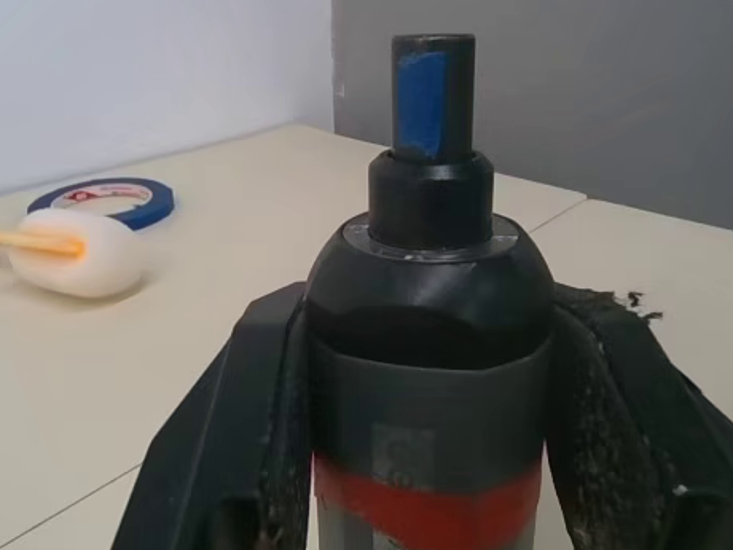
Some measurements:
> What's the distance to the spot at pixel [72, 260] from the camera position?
~14.2 inches
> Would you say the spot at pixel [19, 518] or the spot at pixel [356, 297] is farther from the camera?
the spot at pixel [19, 518]
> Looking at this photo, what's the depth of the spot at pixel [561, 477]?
~3.3 inches
